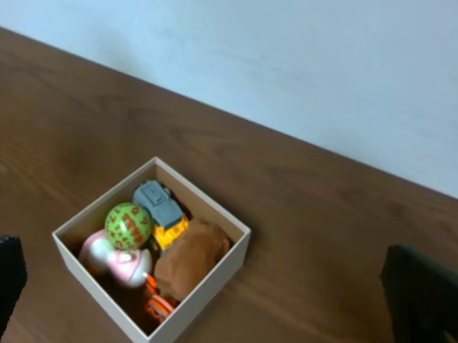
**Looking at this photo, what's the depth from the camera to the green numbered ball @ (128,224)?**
about 0.523 m

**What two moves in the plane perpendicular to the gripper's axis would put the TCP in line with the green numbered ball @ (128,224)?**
left by 0.100 m, then down by 0.265 m

